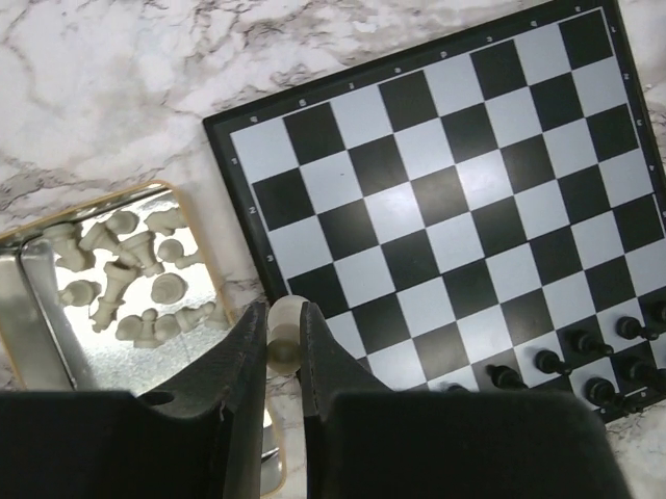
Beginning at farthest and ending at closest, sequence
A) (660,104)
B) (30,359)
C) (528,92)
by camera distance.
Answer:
(660,104)
(528,92)
(30,359)

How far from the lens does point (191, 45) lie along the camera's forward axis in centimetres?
28.3

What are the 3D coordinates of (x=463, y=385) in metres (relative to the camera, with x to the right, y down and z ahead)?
(0.087, 0.091, 0.304)

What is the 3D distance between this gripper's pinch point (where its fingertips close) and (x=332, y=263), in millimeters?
140

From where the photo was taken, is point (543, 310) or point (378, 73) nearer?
point (378, 73)

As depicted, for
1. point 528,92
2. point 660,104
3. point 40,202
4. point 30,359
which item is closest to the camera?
point 30,359

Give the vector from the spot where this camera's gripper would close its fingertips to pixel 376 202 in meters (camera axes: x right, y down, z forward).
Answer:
(0.043, -0.050, 0.140)

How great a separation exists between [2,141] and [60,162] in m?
0.037

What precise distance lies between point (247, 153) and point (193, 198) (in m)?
0.047

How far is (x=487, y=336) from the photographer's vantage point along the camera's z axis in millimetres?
305

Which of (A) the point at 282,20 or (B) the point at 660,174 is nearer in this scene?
(A) the point at 282,20

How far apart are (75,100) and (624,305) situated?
1.274ft

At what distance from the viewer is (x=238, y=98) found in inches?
11.37

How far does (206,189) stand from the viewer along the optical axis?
28.9 cm

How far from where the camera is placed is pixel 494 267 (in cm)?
30.3

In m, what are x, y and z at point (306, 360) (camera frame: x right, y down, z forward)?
(-0.006, 0.023, 0.095)

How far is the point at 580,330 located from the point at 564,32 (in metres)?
0.197

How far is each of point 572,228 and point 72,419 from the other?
0.332 meters

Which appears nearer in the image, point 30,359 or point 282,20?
point 30,359

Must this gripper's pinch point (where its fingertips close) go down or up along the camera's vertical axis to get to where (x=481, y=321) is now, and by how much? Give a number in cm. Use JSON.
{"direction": "down", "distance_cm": 2.7}

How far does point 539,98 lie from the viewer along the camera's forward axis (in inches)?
11.84

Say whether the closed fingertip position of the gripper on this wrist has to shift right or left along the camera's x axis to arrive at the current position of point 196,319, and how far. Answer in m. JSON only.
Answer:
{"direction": "left", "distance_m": 0.073}

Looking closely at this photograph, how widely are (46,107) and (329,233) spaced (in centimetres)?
19.4

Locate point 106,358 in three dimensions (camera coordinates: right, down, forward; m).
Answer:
(-0.146, 0.070, 0.281)

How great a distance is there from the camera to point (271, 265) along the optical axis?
28.1cm

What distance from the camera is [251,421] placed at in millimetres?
84

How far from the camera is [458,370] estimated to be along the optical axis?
303mm
